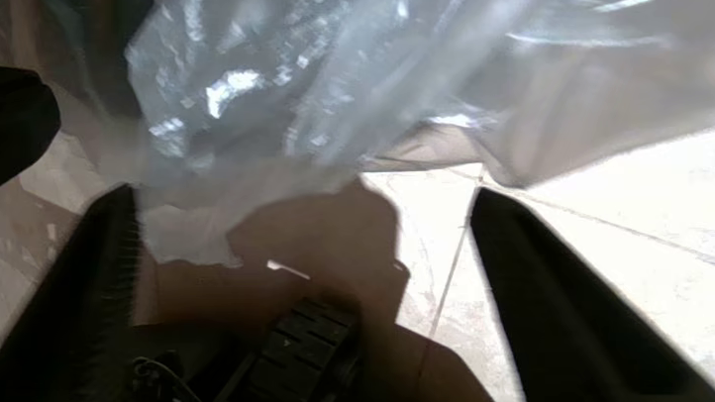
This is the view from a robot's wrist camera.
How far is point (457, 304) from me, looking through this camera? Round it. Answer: Approximately 0.54m.
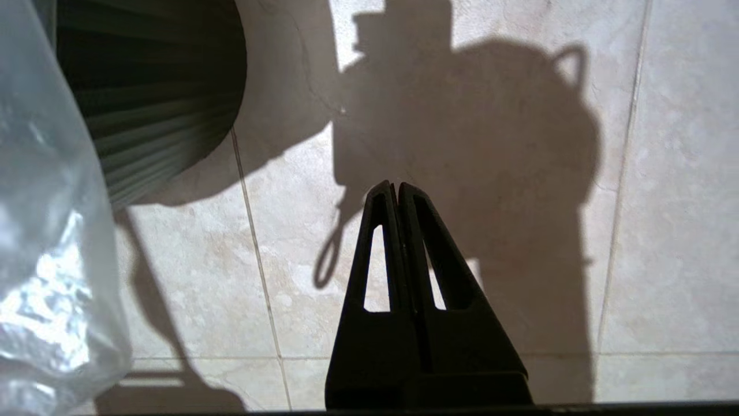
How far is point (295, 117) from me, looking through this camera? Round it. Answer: Approximately 0.29m.
